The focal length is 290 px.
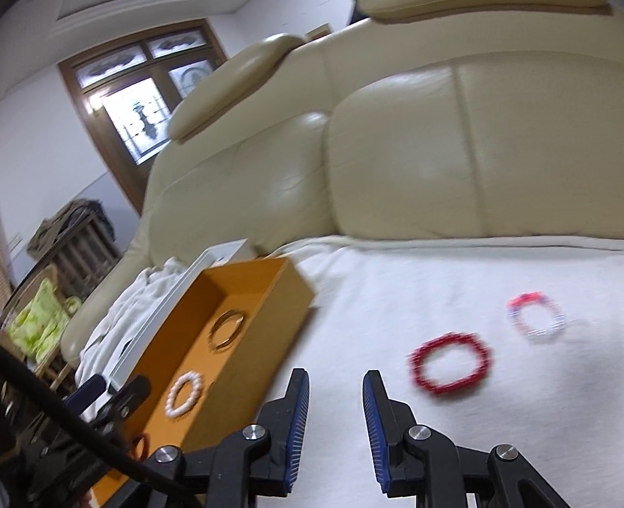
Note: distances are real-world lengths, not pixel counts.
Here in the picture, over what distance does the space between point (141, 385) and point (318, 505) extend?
0.158m

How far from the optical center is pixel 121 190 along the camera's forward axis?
2432 mm

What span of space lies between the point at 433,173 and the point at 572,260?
19.7cm

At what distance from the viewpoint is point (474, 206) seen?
303 millimetres

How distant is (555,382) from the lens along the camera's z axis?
0.459 feet

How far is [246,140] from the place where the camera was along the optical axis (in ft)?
2.125

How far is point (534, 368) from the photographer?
158mm

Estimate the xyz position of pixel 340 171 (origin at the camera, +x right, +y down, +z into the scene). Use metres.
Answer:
(0.044, -0.132, 0.451)

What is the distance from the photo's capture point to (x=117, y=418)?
0.133 m

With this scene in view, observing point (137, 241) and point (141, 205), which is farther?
point (141, 205)

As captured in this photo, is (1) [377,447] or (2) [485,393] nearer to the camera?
(1) [377,447]

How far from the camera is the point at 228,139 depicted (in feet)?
2.334

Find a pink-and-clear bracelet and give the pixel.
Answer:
[537,315]

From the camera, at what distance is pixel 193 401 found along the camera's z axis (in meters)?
0.291

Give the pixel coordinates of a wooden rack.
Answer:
[77,237]

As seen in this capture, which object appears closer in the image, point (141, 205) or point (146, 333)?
point (146, 333)

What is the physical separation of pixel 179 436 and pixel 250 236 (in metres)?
0.384

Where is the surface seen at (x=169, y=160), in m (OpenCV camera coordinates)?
(-0.519, -0.357, 0.939)

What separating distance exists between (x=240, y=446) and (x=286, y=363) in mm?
225

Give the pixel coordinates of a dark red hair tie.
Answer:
(139, 445)

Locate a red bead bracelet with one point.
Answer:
(450, 363)

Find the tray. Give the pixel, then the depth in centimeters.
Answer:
(275,337), 28.4 centimeters
